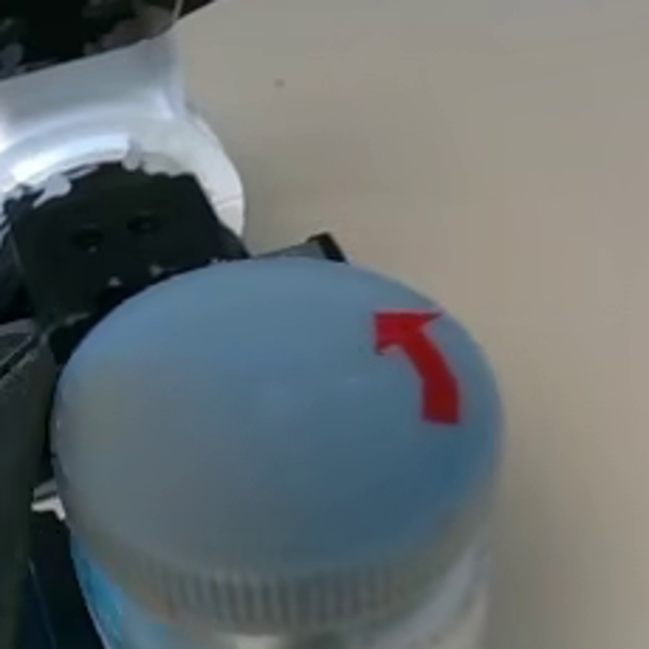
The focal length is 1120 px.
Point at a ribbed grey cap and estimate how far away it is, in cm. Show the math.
Location: (266, 475)
Opposite edges: (55, 444), (500, 444)
Span in pixels = 500 - 55 = 445 px
True span ≈ 5.0 cm
Depth = focal length · true span / span in pixels = 1120 · 5.0 / 445 = 12.6 cm
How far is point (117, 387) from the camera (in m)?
0.128
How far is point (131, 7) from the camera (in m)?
0.189
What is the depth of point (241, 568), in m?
0.112
